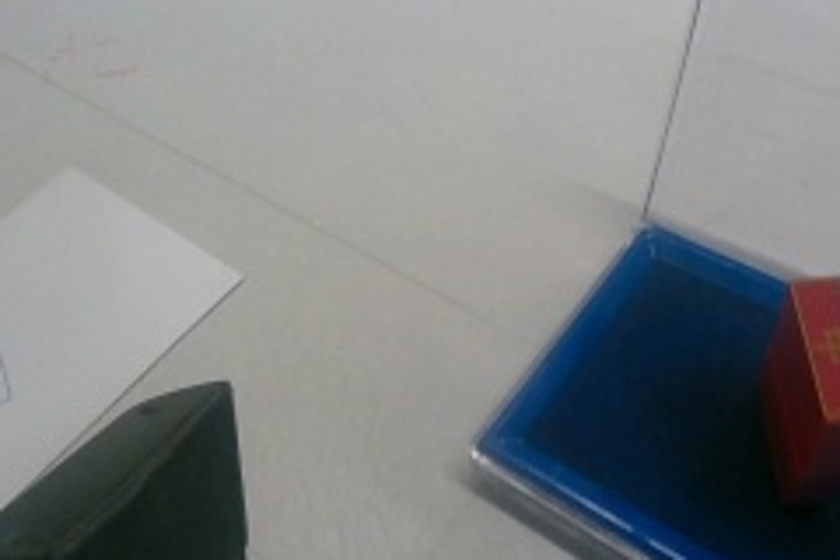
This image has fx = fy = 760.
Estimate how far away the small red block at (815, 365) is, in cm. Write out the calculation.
Physical size ≈ 4.3 cm
Edges: (801, 277), (836, 485)
Size in pixels = √((836 - 801)² + (485 - 277)²) = 211 px
Depth = focal length × physical size / size in pixels = 760 × 4.3 / 211 = 15.5 cm
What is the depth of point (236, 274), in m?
0.251
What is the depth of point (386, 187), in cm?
26.2
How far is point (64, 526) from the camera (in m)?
0.063
